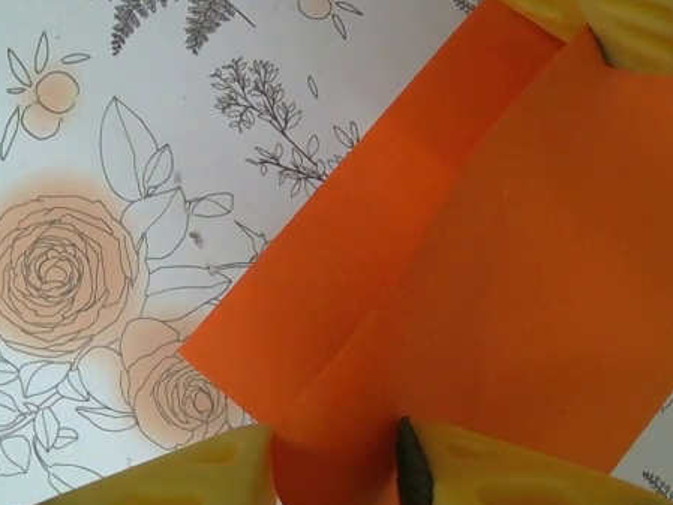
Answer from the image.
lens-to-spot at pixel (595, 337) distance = 11.7 cm
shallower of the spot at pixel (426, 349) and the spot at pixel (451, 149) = the spot at pixel (426, 349)
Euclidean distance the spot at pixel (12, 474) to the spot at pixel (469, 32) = 14.8 cm
